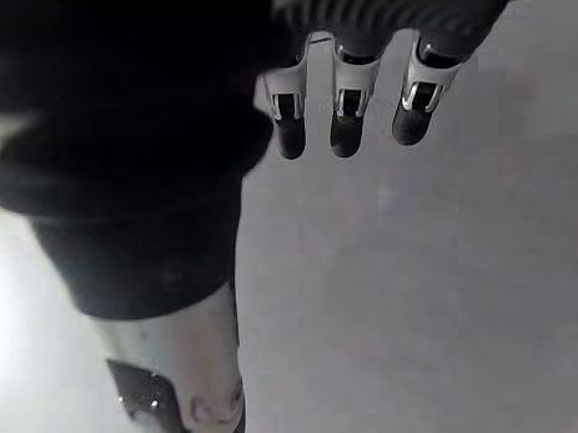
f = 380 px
What's the camera's distance to the spot at column 116, row 333? Answer in cm.

approximately 6.5 cm

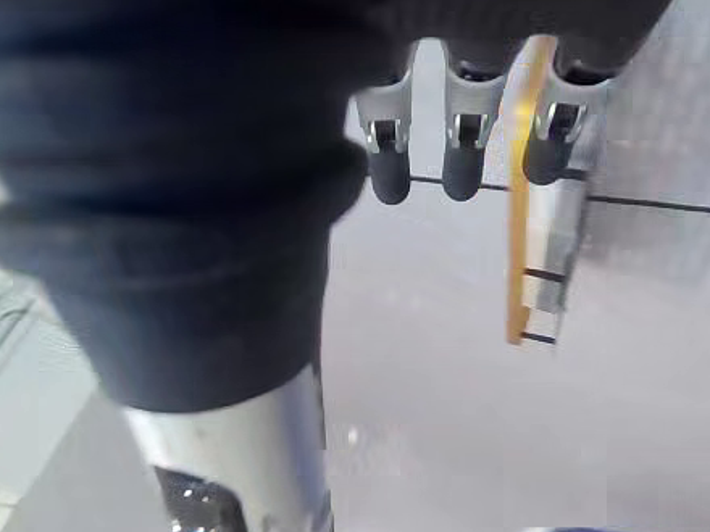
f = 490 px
What's the camera's distance to the spot at column 273, row 369? Answer in cm.

approximately 6.7 cm

